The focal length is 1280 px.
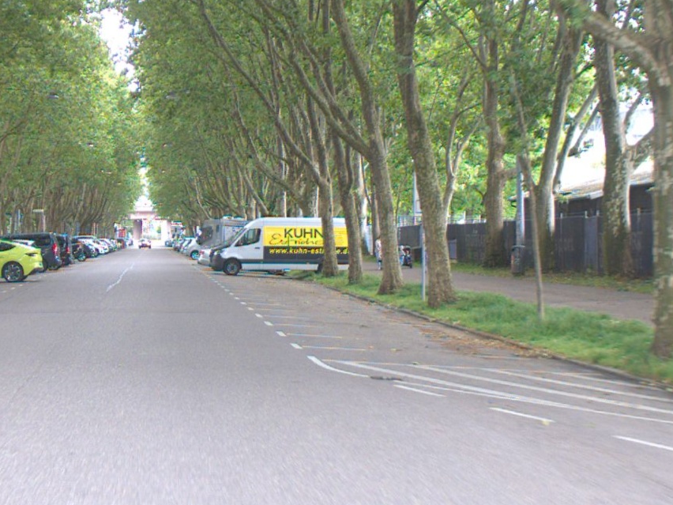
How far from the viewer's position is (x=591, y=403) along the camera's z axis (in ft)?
46.3

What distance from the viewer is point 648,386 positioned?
1688 cm

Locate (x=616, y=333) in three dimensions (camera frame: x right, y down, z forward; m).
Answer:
(4.82, 1.33, 22.95)

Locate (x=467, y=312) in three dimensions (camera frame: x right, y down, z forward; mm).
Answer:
(3104, 1378, 31226)

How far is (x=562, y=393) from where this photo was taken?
15.1 m

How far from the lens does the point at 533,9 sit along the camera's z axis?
2357 inches

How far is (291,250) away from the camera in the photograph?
192ft

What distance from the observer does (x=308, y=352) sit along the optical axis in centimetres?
1926

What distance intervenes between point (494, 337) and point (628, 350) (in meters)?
4.73

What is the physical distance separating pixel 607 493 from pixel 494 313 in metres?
20.7

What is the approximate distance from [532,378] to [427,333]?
8.67 metres

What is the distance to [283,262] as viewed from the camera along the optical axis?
192 ft

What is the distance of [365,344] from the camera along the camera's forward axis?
21.5 metres

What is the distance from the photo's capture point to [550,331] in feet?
80.4

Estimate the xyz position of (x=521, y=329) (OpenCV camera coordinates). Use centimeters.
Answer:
(350, 141, 2500)

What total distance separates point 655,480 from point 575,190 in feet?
174
